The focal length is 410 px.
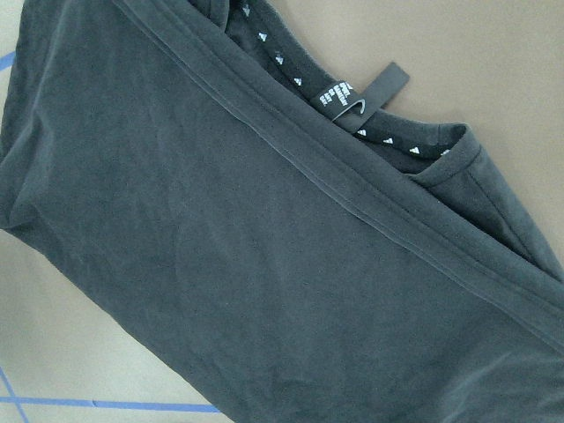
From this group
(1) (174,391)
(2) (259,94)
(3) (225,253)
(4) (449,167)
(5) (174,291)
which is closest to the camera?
(4) (449,167)

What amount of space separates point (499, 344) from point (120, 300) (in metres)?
0.358

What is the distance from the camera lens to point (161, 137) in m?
0.349

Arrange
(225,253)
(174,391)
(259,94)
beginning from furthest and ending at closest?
(174,391), (225,253), (259,94)

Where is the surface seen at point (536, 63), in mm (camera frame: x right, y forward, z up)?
(152, 244, 89)

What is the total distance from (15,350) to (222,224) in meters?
0.387

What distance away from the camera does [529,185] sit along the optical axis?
0.266 metres

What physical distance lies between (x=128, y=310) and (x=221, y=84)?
0.867 feet

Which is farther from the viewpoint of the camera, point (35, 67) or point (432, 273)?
point (35, 67)

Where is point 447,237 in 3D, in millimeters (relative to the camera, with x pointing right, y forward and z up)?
(118, 292, -20)

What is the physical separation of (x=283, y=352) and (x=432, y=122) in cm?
23.5

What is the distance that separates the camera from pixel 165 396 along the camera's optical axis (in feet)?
1.502

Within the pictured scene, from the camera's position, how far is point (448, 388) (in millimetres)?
330

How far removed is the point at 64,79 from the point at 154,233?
159 millimetres

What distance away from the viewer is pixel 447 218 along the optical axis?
288 mm

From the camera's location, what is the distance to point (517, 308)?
0.956 feet

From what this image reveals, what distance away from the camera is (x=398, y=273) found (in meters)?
0.313

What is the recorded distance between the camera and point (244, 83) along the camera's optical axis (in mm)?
306

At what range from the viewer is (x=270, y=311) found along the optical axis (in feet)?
1.199

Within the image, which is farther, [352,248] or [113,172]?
[113,172]

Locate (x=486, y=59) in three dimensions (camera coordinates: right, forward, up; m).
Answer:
(0.126, 0.252, 0.094)

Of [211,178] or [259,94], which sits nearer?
[259,94]

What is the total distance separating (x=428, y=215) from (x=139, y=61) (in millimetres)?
257
